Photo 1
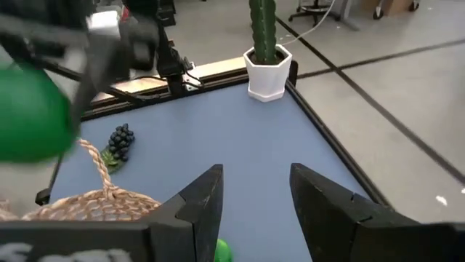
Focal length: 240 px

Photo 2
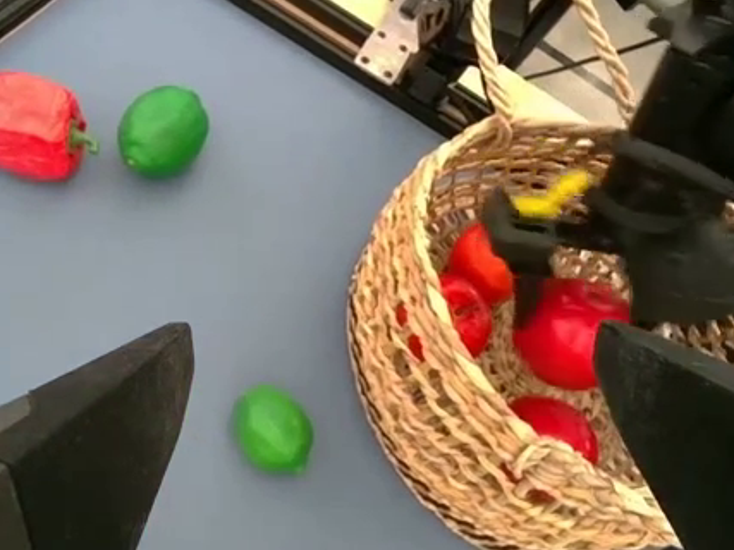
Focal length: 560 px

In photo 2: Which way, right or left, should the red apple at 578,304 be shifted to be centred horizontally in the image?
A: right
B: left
B: left

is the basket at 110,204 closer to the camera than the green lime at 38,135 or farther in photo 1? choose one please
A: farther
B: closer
A: farther

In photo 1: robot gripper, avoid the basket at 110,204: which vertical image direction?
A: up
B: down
A: up

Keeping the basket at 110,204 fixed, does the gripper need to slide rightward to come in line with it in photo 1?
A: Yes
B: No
B: No

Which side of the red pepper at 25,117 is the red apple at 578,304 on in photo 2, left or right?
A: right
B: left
A: right

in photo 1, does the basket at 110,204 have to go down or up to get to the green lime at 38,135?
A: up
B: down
A: up

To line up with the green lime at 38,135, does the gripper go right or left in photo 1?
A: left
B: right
A: left

